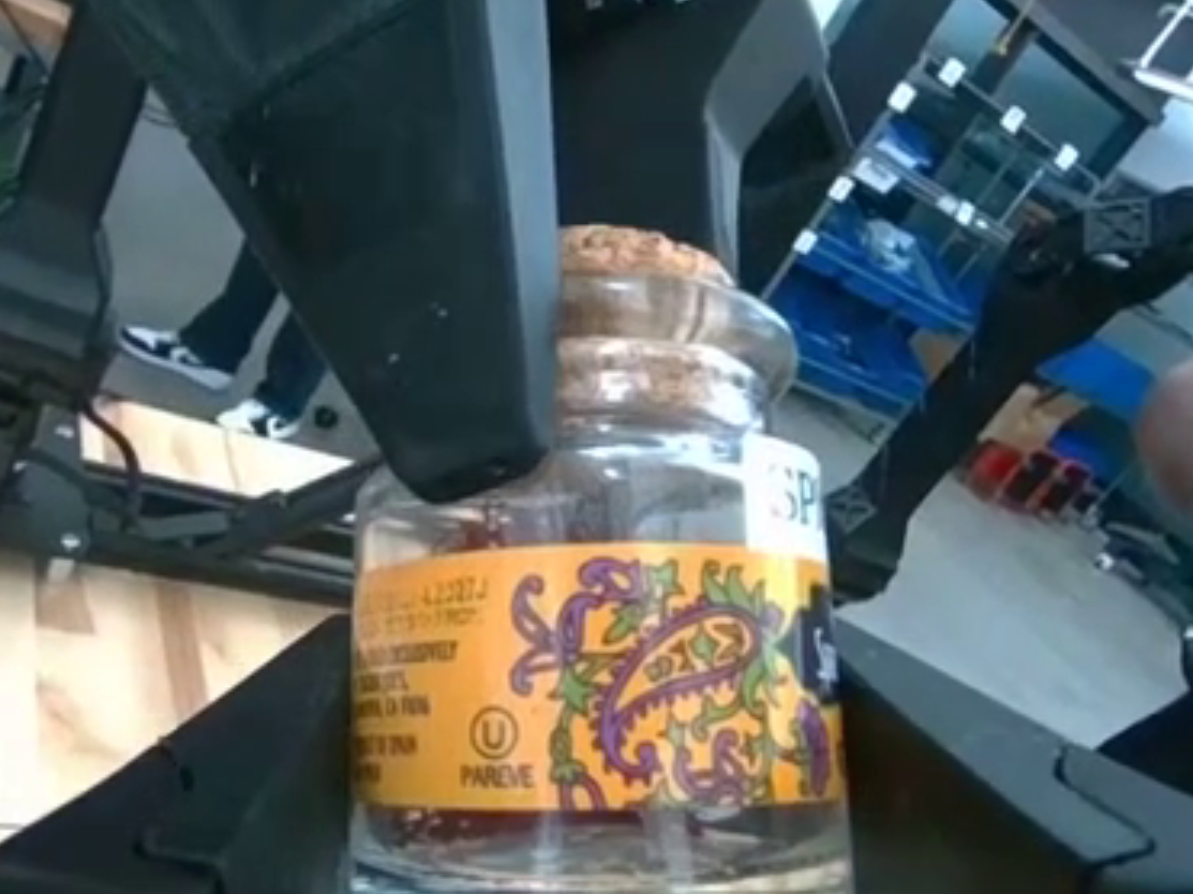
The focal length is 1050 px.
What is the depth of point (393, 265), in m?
0.082
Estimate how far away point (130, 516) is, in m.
0.590
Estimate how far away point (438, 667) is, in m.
0.079
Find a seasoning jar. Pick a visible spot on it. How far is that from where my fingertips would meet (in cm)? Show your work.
Where the fingertips would meet: at (588, 661), depth ≈ 11.0 cm
Seasoning jar: at (596, 725), depth ≈ 7.4 cm
Forward = object depth − fingertip depth = 7.4 − 11.0 = -3.6 cm
Right of the fingertips ≈ -0.3 cm
Down from the fingertips ≈ -0.2 cm
Total distance = √(forward² + right² + down²) = √((-3.6)² + (-0.3)² + (-0.2)²) = 3.6 cm
